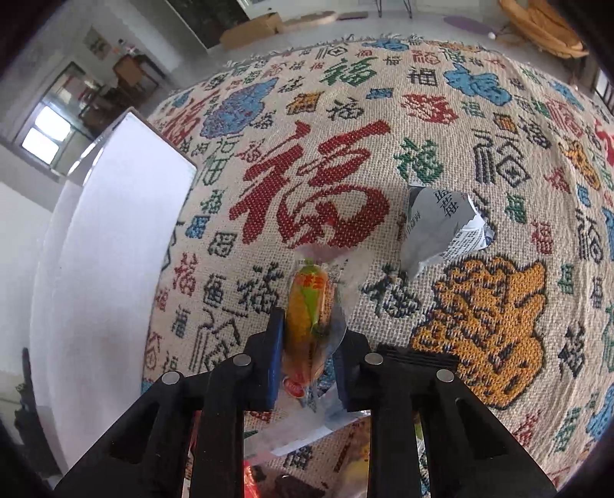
**Question:** Does point 183,298 lie beyond 0.4 m of the camera? Yes or no?
**Answer:** No.

**Question:** Does point 132,266 lie beyond 0.1 m of the camera? Yes or no?
**Answer:** Yes.

**Question:** Does point 281,278 lie beyond 0.1 m of the camera? Yes or no?
**Answer:** Yes.

**Question:** Does point 347,53 lie beyond 0.09 m of the camera? Yes or no?
**Answer:** Yes.

**Question:** Does point 174,132 lie beyond 0.1 m of the camera? Yes or no?
**Answer:** Yes.

